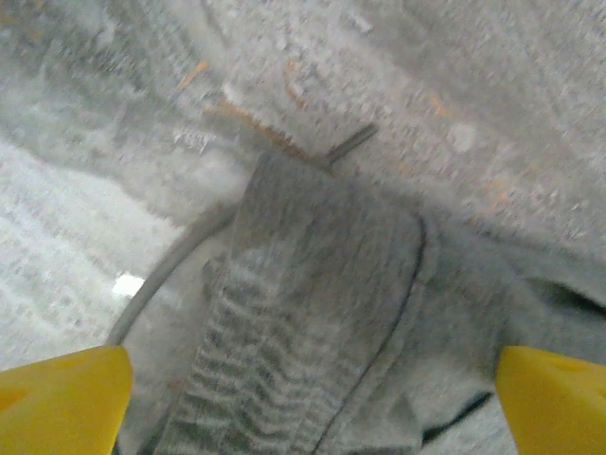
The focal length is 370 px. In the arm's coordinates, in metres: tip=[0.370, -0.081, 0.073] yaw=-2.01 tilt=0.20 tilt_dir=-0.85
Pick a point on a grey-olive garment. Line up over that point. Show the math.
Grey-olive garment: at (363, 319)
Spot straight below the gripper: (308, 335)
Error right in the picture ≈ 0.016 m
Error up in the picture ≈ 0.004 m
Picture right, in the arm's axes = (cos(yaw), sin(yaw)) = (cos(-2.01), sin(-2.01)) = (-0.425, -0.905)
Picture up, in the arm's axes = (-sin(yaw), cos(yaw)) = (0.905, -0.425)
Move = error right * picture right + error up * picture up = 0.016 * (-0.425, -0.905) + 0.004 * (0.905, -0.425) = (-0.003, -0.016) m
Target = tip + move = (0.370, -0.081) + (-0.003, -0.016) = (0.367, -0.097) m
Distance to move = sqrt((-0.003)^2 + (-0.016)^2) = 0.016 m
Lined up to begin with (within 0.02 m)? 0.016 < 0.02, so yes
